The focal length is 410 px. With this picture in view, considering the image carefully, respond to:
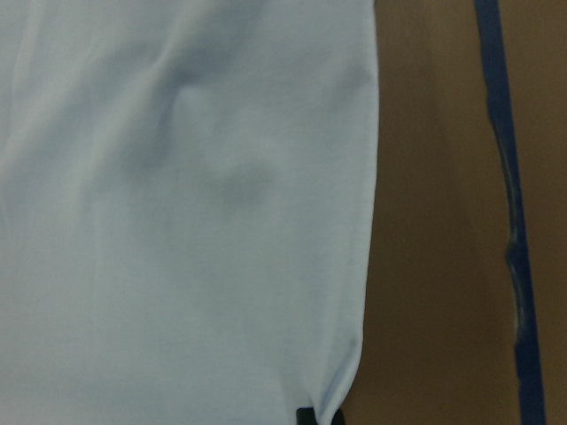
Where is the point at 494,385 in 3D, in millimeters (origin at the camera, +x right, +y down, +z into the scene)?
(92, 77, 179)

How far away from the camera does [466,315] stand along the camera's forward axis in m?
0.18

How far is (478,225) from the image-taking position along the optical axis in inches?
7.14

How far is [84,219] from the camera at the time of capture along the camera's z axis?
21.4 centimetres

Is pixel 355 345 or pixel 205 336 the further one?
pixel 205 336

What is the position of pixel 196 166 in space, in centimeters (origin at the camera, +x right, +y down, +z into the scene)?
(-4.4, -2.2, 20.5)

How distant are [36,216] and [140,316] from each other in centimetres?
7.8

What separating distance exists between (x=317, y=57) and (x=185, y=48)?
65mm

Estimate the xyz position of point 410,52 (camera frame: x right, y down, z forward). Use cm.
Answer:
(5.7, -7.2, 18.5)

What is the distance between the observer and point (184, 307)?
0.21 m

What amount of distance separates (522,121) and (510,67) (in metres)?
0.02

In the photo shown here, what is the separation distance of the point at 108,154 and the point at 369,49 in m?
0.14

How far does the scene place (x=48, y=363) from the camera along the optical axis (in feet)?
0.71

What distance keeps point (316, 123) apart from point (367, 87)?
2.8 centimetres

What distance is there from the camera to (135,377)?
209mm

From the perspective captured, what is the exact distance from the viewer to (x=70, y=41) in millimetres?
215

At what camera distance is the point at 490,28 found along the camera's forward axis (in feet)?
0.59

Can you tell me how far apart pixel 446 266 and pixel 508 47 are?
10.1 cm

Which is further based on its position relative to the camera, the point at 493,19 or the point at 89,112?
the point at 89,112

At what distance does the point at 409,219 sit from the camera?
0.18m

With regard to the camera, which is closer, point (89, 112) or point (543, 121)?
point (543, 121)
